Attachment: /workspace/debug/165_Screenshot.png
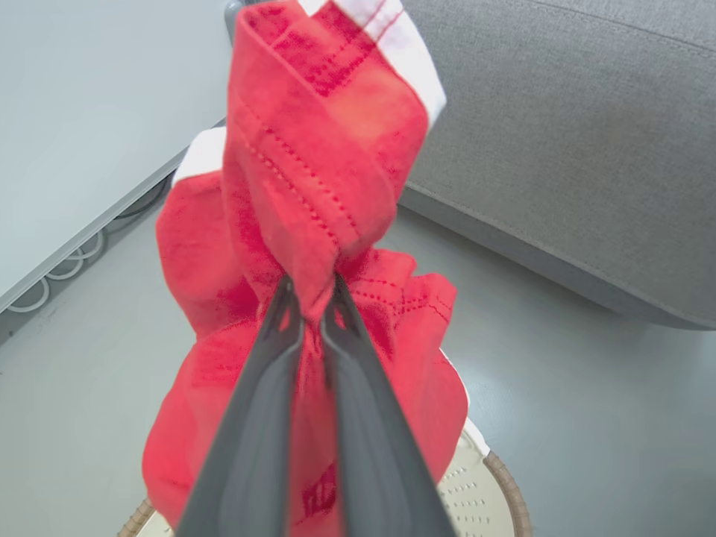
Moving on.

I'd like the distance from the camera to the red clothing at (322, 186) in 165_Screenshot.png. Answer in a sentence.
The range from the camera to the red clothing at (322, 186) in 165_Screenshot.png is 88 mm.
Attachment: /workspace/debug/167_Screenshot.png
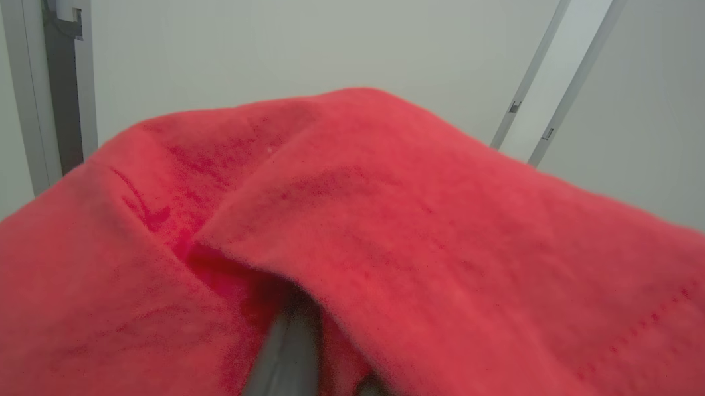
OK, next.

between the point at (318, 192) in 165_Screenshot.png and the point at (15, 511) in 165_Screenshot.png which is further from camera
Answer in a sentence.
Of the point at (318, 192) in 165_Screenshot.png and the point at (15, 511) in 165_Screenshot.png, the more distant from the viewpoint is the point at (15, 511) in 165_Screenshot.png.
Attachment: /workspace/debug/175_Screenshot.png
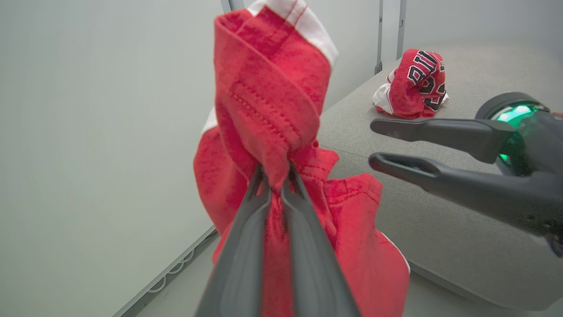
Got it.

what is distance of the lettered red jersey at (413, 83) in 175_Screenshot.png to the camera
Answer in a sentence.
The camera is separated from the lettered red jersey at (413, 83) in 175_Screenshot.png by 402 mm.
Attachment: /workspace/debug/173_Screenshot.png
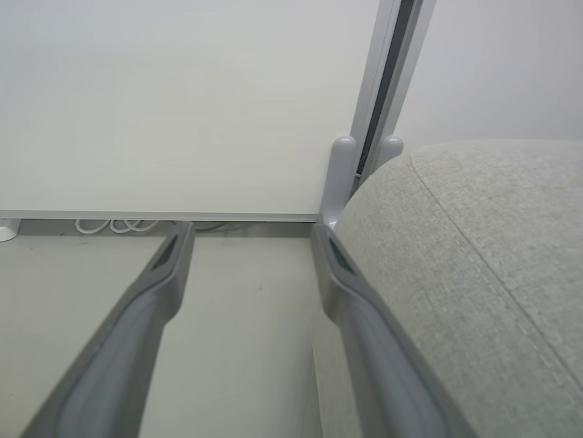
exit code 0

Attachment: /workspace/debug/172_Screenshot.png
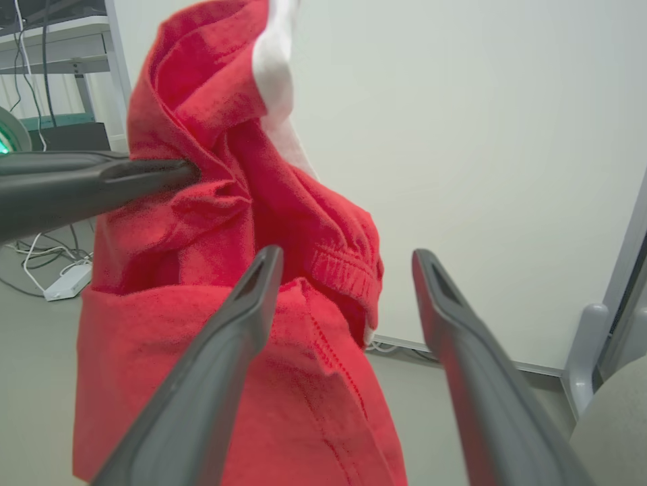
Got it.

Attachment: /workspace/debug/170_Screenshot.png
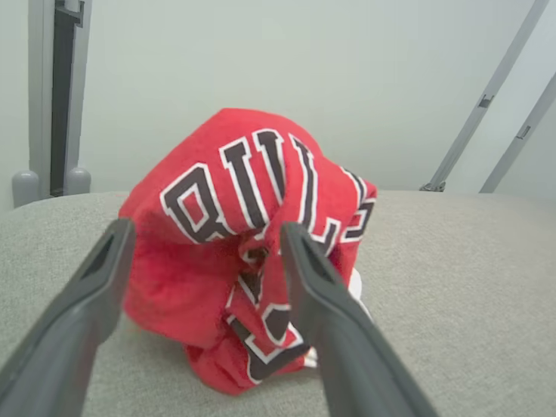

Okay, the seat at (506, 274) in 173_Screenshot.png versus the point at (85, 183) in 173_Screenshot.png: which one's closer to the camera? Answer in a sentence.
Of the seat at (506, 274) in 173_Screenshot.png and the point at (85, 183) in 173_Screenshot.png, the one in front from the camera's view is the seat at (506, 274) in 173_Screenshot.png.
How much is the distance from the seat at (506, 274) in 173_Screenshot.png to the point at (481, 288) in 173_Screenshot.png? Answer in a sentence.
The distance separating the seat at (506, 274) in 173_Screenshot.png and the point at (481, 288) in 173_Screenshot.png is roughly 12 mm.
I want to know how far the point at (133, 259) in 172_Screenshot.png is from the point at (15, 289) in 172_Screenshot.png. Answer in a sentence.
A string stretched from the point at (133, 259) in 172_Screenshot.png to the point at (15, 289) in 172_Screenshot.png would measure 1446 mm.
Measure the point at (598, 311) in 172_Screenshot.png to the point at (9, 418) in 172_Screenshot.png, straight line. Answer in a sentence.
The vector from the point at (598, 311) in 172_Screenshot.png to the point at (9, 418) in 172_Screenshot.png has a length of 1173 mm.
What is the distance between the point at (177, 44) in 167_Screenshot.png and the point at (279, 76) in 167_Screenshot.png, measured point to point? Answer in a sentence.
Going straight from the point at (177, 44) in 167_Screenshot.png to the point at (279, 76) in 167_Screenshot.png covers 169 mm.
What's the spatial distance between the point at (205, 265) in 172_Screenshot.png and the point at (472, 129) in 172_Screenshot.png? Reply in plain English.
Straight-line distance, the point at (205, 265) in 172_Screenshot.png to the point at (472, 129) in 172_Screenshot.png: 521 mm.
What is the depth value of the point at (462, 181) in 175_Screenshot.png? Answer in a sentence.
The point at (462, 181) in 175_Screenshot.png has a depth from the camera of 98 mm.
